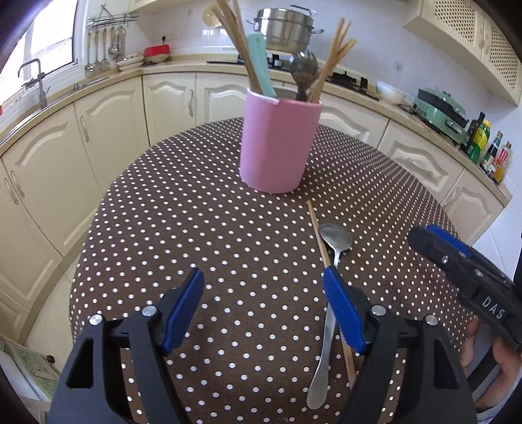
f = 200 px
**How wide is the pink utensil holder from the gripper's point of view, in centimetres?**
7.4 centimetres

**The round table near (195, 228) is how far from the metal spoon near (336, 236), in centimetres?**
13.8 centimetres

